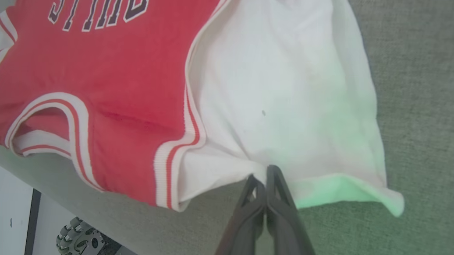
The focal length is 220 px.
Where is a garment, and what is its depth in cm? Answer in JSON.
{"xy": [283, 85], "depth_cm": 12.5}
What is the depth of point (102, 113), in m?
0.172
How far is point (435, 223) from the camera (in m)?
0.115
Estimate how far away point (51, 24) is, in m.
0.231
